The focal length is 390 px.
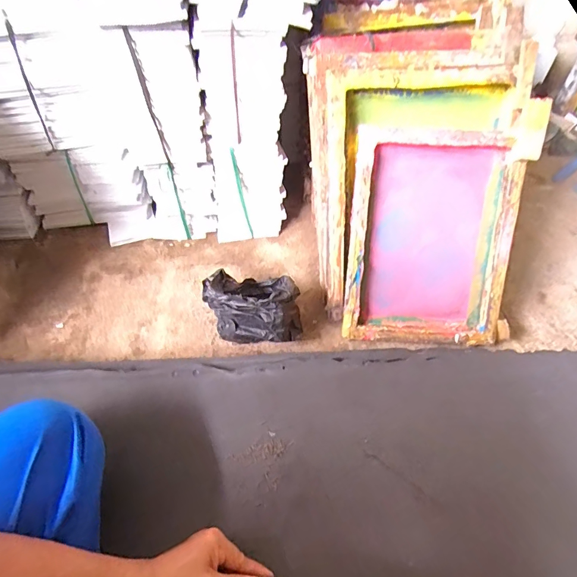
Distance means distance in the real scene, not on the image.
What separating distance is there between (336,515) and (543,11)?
1403 mm

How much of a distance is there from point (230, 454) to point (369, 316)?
0.369 metres

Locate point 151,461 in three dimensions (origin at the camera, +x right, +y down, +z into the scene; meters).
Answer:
(-0.201, 0.253, 0.567)

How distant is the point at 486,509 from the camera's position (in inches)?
21.38

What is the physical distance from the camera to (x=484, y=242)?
71.4 cm

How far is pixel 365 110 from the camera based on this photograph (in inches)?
27.04

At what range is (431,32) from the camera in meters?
0.710

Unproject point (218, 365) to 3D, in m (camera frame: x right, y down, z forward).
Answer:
(-0.121, 0.134, 0.673)

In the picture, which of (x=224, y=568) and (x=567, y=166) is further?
(x=567, y=166)

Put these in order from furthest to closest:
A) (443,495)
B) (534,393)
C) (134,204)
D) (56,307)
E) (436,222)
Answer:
1. (134,204)
2. (56,307)
3. (436,222)
4. (534,393)
5. (443,495)

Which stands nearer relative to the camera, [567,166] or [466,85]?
[466,85]

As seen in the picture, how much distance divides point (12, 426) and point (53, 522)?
0.124 metres

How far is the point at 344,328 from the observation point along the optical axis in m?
0.766

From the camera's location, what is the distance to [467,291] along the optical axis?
2.446 feet

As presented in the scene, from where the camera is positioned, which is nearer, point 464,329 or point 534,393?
point 534,393

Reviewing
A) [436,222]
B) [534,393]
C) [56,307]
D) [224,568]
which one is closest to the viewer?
[224,568]

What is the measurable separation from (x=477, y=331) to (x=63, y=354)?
0.797m

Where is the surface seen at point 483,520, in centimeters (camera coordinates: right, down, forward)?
(27.0, 32.1, 53.5)

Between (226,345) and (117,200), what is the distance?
469 mm

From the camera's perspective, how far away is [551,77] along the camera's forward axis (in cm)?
124.0

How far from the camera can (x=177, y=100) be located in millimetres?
703

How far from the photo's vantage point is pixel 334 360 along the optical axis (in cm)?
65.3

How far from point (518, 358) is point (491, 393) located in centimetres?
8.2
